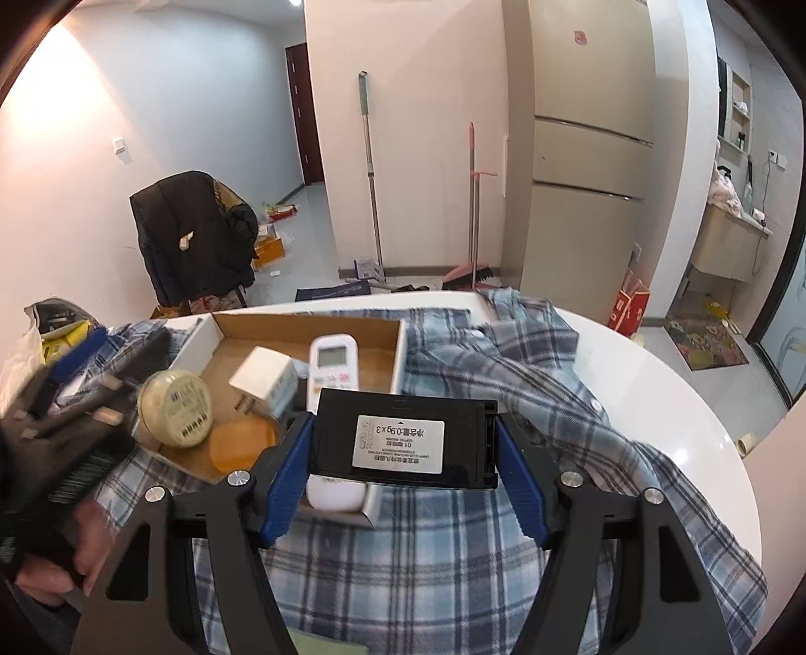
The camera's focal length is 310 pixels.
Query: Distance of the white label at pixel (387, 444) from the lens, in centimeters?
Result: ~10.3 centimeters.
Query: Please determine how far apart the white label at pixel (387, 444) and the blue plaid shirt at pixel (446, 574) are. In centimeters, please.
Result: ~13.9 centimeters.
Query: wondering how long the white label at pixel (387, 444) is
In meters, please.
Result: ~0.031 meters.
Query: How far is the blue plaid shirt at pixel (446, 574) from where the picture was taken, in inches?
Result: ~6.3 inches.
